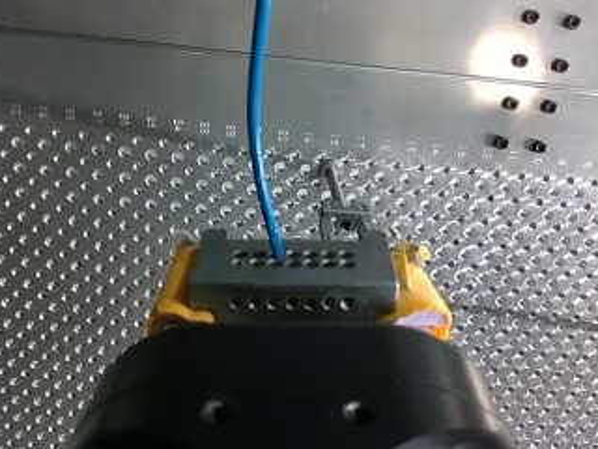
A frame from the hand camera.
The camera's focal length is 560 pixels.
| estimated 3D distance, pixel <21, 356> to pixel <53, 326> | 2 inches |
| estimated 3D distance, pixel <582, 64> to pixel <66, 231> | 17 inches |
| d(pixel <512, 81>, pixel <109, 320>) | 16 inches |
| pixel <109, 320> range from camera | 20 inches |
